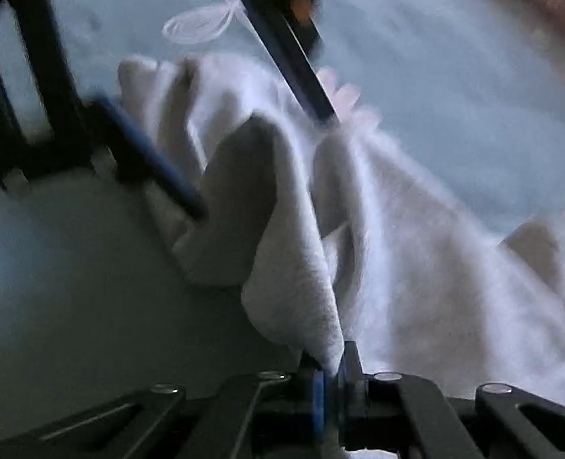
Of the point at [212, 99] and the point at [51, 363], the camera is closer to the point at [51, 363].
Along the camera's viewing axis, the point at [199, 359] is 21.6 cm out.
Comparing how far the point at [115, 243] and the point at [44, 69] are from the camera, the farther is the point at [115, 243].
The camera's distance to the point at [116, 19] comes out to 32.6 cm.
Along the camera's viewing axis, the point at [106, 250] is 22.9 cm out.
